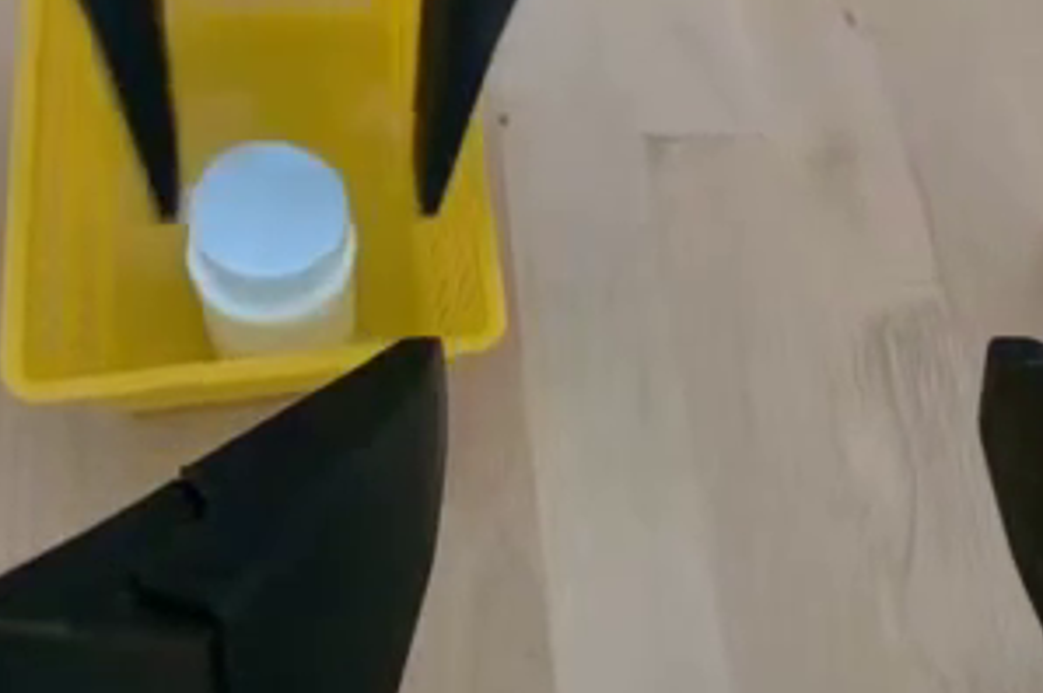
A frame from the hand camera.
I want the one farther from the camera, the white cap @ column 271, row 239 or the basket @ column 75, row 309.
The basket is deeper.
